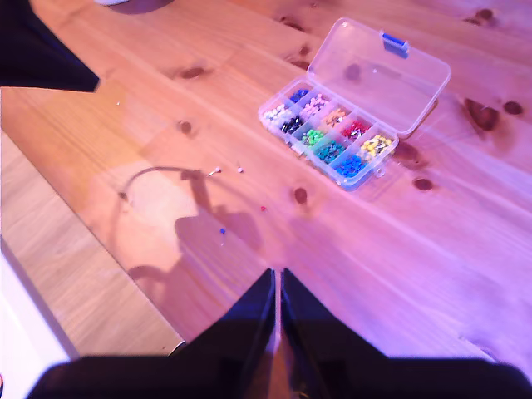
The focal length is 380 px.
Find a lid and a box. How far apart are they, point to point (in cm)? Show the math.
Lid: at (388, 78), depth: about 37.6 cm
Box: at (366, 75), depth: about 38.5 cm
Offset in the image plane: about 2.0 cm
Depth offset = 38.5 - 37.6 = 0.9 cm
Distance = sqrt(offset in the image plane^2 + depth offset^2) = sqrt(2.0^2 + 0.9^2) = 2.2 cm
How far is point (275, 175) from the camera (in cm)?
34.9
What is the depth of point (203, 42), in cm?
47.4
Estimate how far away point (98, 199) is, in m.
0.38
